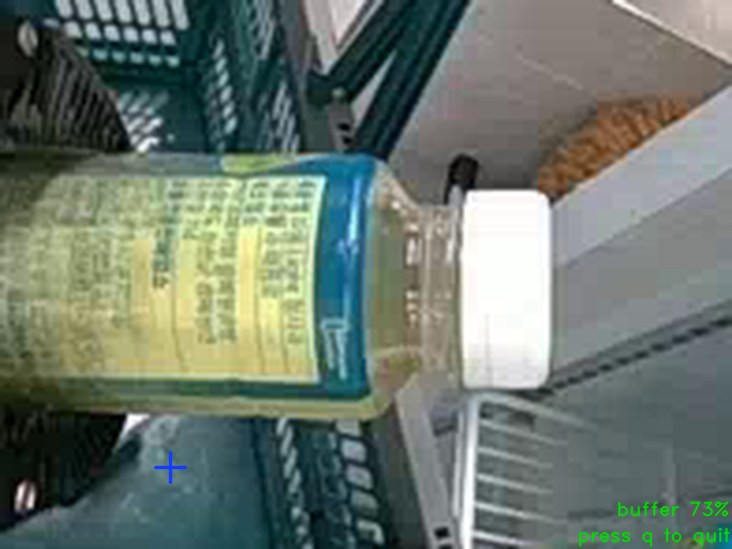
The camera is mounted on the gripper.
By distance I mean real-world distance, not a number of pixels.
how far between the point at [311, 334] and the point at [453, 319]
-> 2.8 cm
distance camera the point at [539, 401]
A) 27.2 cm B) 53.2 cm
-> B
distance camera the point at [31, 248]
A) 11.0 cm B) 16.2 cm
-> B
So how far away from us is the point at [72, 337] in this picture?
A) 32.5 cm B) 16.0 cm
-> B
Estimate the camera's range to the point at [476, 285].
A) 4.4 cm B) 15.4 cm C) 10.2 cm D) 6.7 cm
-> B
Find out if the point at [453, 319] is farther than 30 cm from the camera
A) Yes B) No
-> B
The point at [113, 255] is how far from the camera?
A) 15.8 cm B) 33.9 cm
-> A
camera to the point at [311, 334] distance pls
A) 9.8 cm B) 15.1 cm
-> B
